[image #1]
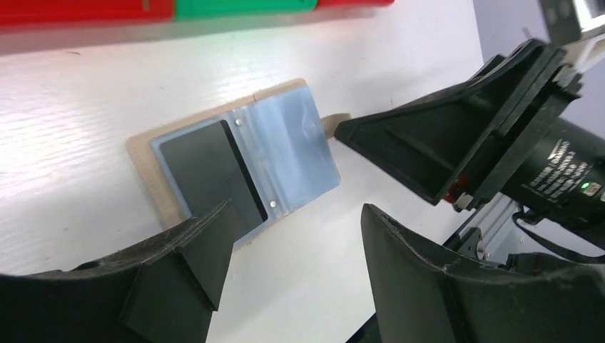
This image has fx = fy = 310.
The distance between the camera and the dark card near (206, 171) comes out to 22 cm.
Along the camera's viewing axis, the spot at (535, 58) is 16 cm out.
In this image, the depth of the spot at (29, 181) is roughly 16 cm.
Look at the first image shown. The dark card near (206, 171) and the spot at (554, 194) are 22 cm apart.
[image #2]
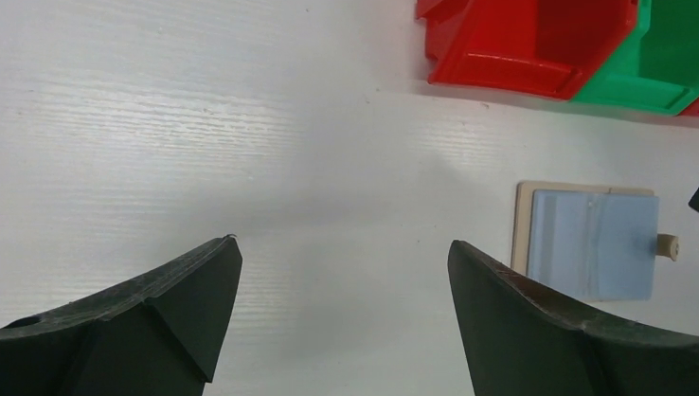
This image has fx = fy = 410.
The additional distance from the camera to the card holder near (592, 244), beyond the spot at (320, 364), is 7 cm.
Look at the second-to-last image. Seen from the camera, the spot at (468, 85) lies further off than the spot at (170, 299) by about 10 cm.
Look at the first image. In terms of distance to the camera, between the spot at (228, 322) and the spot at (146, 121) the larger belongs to the spot at (228, 322).
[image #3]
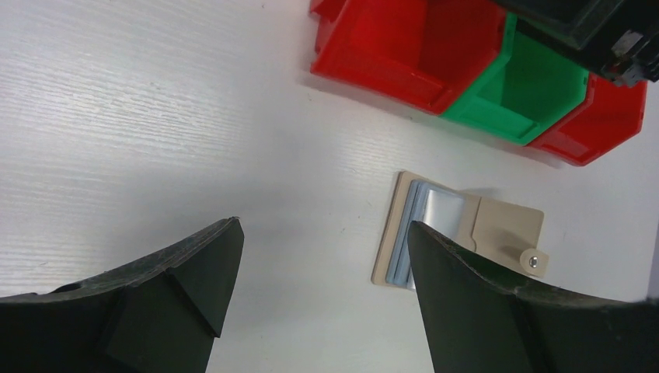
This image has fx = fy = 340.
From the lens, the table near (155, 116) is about 21 cm away.
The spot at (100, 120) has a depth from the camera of 19 cm.
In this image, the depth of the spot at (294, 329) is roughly 26 cm.
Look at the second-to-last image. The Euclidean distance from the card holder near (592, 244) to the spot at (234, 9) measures 34 cm.
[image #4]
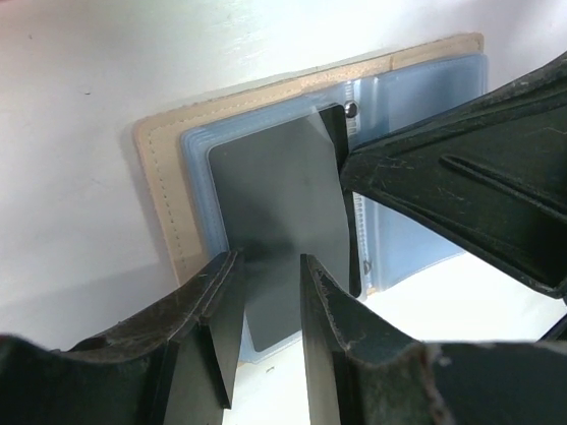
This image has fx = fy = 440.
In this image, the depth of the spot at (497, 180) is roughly 13 cm.
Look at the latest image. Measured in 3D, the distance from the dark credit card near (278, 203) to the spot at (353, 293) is 6 cm.
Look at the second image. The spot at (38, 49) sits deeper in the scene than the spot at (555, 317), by 14 cm.
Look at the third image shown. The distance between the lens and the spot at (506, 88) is 35 cm.
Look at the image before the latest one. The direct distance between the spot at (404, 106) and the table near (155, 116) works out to 20 cm.
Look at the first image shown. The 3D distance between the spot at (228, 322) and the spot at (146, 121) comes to 16 cm.
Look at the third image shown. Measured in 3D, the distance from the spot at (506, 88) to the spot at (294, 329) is 31 cm.
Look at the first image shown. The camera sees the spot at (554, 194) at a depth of 18 cm.
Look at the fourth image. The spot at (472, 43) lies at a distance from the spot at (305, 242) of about 12 cm.
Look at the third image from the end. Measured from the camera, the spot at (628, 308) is 38 cm away.
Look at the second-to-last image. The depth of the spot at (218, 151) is 23 cm.
